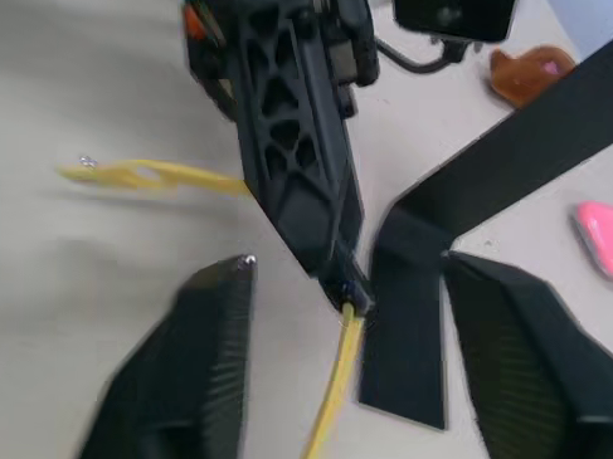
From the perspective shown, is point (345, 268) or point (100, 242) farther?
point (100, 242)

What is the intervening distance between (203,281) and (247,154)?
0.165ft

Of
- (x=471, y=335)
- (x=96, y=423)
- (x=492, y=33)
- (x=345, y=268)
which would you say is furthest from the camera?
(x=492, y=33)

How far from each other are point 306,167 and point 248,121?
0.80 inches

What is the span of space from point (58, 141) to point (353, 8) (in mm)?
141

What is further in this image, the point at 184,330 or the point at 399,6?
the point at 399,6

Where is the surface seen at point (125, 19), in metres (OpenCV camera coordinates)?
(-0.100, -0.116, 0.267)

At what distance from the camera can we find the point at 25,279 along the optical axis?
0.180 meters

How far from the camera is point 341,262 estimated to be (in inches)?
4.66

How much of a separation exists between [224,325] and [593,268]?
42.0 centimetres

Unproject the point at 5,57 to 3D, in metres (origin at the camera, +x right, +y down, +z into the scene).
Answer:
(-0.136, -0.078, 0.218)

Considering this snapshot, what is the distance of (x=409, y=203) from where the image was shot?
0.288 m

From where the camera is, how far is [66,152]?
21.1 cm

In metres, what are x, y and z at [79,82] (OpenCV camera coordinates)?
(-0.108, -0.070, 0.231)

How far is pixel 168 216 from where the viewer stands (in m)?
0.221

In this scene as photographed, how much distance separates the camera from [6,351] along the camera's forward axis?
166 mm

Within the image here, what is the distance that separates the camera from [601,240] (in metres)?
0.406

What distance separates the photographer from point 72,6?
251 mm

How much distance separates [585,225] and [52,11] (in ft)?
1.358

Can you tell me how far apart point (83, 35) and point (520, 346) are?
254 millimetres

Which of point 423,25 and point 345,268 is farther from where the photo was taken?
point 423,25

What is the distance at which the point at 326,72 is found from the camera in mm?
126

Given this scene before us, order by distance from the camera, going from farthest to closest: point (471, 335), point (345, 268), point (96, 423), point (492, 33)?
point (492, 33), point (345, 268), point (471, 335), point (96, 423)
